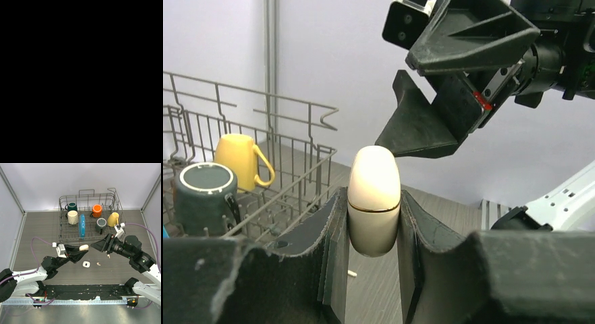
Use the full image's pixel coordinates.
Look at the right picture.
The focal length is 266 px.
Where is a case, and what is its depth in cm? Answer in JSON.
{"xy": [373, 183], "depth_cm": 10.8}
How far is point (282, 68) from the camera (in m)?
0.834
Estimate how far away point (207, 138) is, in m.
0.696
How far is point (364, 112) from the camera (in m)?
0.783
